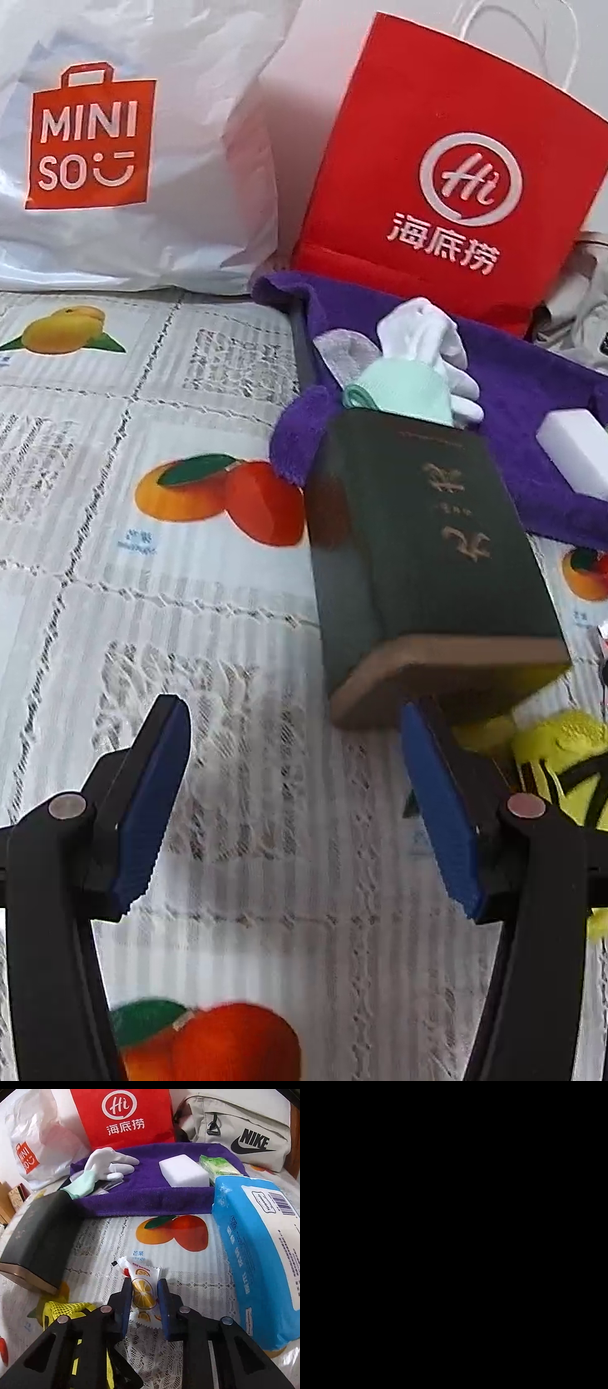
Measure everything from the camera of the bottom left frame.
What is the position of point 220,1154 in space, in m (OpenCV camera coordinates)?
(0.141, -0.172, 0.224)

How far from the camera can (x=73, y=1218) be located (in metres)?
0.166

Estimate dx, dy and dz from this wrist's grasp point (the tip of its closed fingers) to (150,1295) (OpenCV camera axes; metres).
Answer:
(0.004, 0.003, -0.020)

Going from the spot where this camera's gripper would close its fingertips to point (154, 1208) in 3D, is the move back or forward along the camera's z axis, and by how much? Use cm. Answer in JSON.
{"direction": "forward", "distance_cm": 4.2}

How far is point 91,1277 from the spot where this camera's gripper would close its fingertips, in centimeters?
6.1

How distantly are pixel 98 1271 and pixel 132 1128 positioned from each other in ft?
1.066

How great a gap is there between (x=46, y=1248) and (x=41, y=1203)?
0.067 m

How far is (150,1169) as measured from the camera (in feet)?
0.846

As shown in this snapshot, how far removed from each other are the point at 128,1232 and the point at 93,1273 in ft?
0.206

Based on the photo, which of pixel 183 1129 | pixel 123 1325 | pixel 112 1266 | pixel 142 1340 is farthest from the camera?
pixel 183 1129

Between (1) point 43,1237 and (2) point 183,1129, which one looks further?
(2) point 183,1129

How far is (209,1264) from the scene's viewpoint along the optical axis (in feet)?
0.431

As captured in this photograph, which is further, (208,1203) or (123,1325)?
(208,1203)

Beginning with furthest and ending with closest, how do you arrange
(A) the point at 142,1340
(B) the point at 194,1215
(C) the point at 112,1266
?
(B) the point at 194,1215
(C) the point at 112,1266
(A) the point at 142,1340

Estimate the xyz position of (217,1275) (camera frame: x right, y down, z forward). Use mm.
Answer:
(66, 34, 123)

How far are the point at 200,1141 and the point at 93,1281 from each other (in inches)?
14.22

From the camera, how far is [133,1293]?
107 millimetres

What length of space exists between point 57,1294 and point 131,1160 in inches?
10.53

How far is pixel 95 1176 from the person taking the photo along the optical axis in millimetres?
211

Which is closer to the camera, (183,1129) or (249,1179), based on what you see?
(249,1179)

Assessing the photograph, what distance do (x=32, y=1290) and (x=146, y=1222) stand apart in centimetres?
17.1

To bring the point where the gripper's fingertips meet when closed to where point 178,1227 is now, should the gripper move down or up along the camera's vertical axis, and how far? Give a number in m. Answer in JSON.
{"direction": "up", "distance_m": 0.057}

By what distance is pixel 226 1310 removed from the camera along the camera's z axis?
102 millimetres

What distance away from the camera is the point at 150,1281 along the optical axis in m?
0.117

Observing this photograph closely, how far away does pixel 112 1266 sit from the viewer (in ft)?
0.475

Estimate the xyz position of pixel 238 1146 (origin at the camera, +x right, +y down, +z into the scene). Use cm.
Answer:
(21.0, -22.2, 23.5)

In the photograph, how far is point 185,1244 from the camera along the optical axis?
0.149 m
